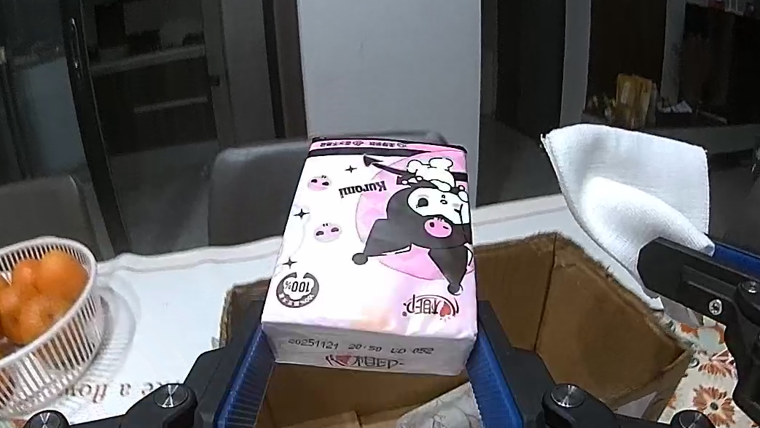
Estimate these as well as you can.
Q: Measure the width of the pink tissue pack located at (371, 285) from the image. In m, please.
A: 0.047 m
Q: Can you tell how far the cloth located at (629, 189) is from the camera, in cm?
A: 15.0 cm
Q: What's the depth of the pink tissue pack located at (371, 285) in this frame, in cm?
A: 10.2 cm
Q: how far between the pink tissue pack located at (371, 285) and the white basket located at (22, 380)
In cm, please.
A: 44.1 cm
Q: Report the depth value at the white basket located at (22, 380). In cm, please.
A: 32.2 cm
